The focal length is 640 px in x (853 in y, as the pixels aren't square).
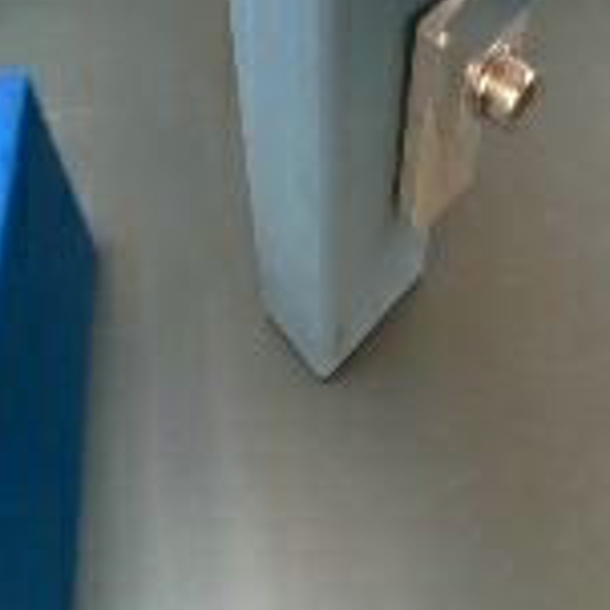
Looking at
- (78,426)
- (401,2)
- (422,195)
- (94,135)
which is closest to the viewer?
(401,2)

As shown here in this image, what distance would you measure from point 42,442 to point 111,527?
0.98 inches

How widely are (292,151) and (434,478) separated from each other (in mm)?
68

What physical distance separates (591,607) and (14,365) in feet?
0.413

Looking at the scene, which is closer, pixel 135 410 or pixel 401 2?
pixel 401 2

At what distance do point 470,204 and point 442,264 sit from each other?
20 millimetres

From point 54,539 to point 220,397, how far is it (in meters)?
0.046

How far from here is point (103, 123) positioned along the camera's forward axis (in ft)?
0.706

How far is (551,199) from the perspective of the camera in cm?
18.6

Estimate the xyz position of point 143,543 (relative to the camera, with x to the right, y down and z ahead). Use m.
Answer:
(-0.037, 0.041, 0.150)

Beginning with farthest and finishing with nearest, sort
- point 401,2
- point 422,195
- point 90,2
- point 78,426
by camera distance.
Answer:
1. point 90,2
2. point 78,426
3. point 422,195
4. point 401,2

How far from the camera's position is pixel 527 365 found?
16.2 centimetres

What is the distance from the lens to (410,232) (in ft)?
0.526

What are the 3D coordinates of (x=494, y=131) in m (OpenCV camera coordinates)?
(0.062, -0.042, 0.200)

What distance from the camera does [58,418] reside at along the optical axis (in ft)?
0.482

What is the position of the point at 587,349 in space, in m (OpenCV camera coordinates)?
(0.075, 0.009, 0.163)

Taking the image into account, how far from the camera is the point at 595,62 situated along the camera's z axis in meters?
0.213

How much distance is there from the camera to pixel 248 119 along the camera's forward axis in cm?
13.3

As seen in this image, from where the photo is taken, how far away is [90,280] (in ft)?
0.595

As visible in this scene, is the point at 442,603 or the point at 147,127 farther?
the point at 147,127

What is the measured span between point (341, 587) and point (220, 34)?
0.516ft

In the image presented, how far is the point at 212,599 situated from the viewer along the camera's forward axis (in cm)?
14.3
